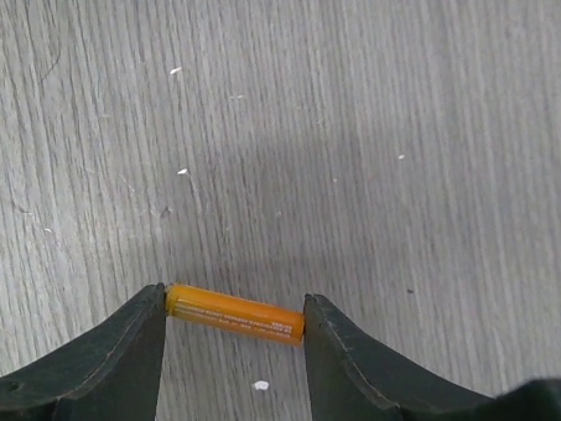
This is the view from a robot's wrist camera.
Input: If I'm looking through this camera, how far away is the surface at 550,135 in inches?
Output: Around 7.4 in
Input: Could you estimate how far the surface at 105,381 is from the camera in inches?
Output: Around 3.2 in
Input: If I'm looking through this camera, how far away is the surface at 396,415 in inches?
Output: Around 2.4 in
Input: Okay, the surface at 255,11 versus the surface at 547,386: which one's closer to the camera?
Output: The surface at 547,386
Input: Say the depth of the surface at 243,306. Use inches.
Output: Around 5.8 in
